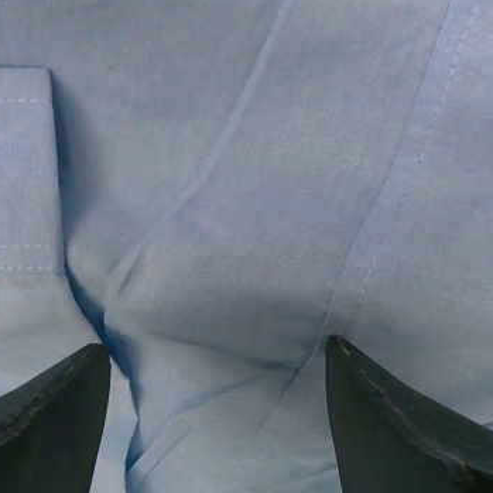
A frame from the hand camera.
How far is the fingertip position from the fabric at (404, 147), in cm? 7.3 cm
